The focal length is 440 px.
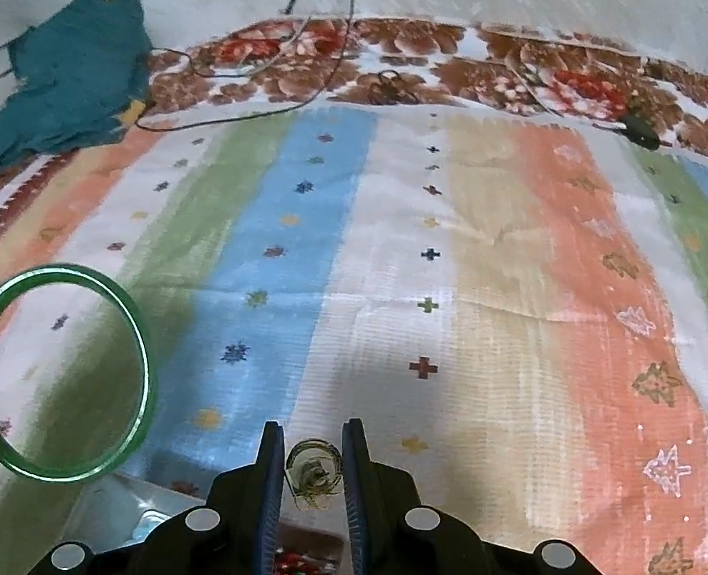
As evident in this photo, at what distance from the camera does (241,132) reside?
0.599 meters

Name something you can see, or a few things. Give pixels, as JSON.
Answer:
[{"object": "thin gold wire", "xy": [314, 470]}]

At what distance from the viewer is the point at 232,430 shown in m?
0.276

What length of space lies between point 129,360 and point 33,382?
0.320ft

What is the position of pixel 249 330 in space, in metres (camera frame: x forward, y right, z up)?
(0.339, -0.082, -0.033)

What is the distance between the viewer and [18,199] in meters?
0.558

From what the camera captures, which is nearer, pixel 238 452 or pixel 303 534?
pixel 303 534

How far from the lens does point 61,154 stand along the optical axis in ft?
2.146

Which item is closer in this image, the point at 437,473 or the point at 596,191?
the point at 437,473

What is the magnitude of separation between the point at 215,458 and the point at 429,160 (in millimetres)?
406

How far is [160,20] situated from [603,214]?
40.22 inches

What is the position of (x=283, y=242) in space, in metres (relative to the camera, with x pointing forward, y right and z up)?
(0.413, -0.067, 0.044)

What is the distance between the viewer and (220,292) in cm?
37.1

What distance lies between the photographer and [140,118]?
0.716 meters

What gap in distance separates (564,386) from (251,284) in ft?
0.870

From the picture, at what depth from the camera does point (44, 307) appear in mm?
365

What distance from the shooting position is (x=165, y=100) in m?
0.753

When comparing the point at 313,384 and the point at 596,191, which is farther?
the point at 596,191
